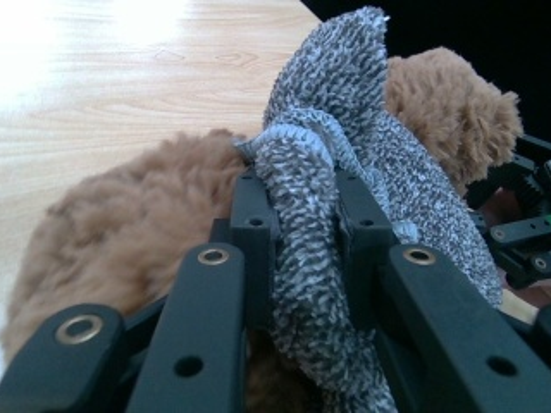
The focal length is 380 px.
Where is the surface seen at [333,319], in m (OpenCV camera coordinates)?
(0.013, 0.025, 0.084)

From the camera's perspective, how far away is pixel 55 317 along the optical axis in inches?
2.43

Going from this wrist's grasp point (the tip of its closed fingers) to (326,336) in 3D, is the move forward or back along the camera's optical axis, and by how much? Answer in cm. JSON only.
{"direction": "back", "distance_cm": 2.4}

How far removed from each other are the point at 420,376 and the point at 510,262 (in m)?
0.173

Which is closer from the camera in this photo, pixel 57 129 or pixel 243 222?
pixel 243 222

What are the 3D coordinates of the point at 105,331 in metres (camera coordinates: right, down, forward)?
(-0.027, 0.020, 0.059)

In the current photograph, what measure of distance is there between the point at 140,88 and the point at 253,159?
0.210 meters

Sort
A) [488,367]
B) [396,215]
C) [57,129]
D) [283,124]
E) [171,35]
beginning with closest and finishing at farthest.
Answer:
1. [488,367]
2. [283,124]
3. [396,215]
4. [57,129]
5. [171,35]

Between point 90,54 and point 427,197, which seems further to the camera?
point 90,54

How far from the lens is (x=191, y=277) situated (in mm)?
69

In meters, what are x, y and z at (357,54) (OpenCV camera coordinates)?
(0.025, -0.047, 0.115)

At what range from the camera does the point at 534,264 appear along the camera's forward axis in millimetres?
199

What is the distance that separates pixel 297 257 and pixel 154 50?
0.301 m

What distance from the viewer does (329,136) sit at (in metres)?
0.111

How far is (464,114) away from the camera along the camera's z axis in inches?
7.36

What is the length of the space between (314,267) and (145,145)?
7.89 inches

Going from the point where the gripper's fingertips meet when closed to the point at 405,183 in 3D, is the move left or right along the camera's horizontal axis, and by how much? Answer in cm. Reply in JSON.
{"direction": "right", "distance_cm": 4.5}

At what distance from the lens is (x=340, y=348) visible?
0.085 meters

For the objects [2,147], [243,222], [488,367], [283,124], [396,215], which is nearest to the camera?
[488,367]

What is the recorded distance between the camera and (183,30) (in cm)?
36.9

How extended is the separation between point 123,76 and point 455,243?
26.0 centimetres

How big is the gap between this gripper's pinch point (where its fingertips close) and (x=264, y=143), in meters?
0.015

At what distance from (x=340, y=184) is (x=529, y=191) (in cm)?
17.7

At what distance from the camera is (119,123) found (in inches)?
10.00

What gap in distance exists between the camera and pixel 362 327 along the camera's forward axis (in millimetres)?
88

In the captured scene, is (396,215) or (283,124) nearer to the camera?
(283,124)

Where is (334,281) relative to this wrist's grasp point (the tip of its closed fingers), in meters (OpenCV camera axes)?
(0.010, 0.022, -0.022)
